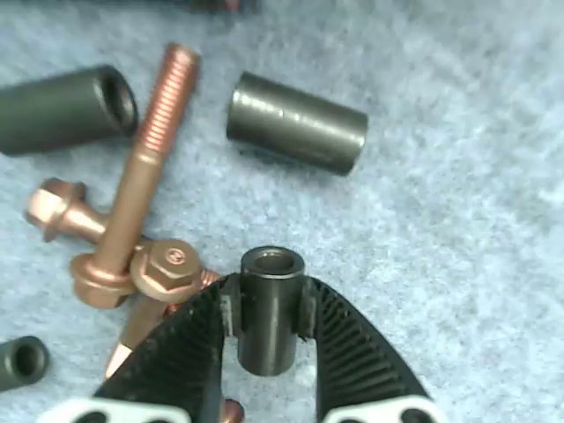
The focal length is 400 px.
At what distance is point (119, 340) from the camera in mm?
140

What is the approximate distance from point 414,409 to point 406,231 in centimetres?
6.4

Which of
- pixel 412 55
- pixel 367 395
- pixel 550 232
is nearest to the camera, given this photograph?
pixel 367 395

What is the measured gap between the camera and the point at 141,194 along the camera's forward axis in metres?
0.108

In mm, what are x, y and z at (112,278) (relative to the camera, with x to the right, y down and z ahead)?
(-51, 19, 112)

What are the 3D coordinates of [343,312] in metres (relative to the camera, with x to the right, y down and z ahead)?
(0.014, 0.027, 0.106)

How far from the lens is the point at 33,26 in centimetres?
10.1

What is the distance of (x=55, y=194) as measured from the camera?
0.112 m

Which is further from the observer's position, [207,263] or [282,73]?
[207,263]

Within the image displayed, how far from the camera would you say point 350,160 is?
0.330 ft

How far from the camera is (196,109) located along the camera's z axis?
0.111 metres

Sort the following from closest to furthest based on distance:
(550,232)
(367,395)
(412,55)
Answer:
(367,395) → (412,55) → (550,232)

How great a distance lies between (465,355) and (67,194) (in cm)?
14.8

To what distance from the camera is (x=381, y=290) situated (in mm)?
139

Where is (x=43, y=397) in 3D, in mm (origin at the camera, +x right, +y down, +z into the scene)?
(-105, 78, 167)

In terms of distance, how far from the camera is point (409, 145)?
0.115 metres

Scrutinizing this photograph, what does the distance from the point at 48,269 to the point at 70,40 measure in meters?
0.077

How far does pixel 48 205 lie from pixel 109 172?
19 millimetres

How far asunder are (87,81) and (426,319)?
12.9cm

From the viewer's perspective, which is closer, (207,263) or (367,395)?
(367,395)

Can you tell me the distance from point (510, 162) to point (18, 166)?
147 millimetres

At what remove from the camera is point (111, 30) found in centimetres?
10.2

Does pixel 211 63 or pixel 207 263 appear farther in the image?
pixel 207 263
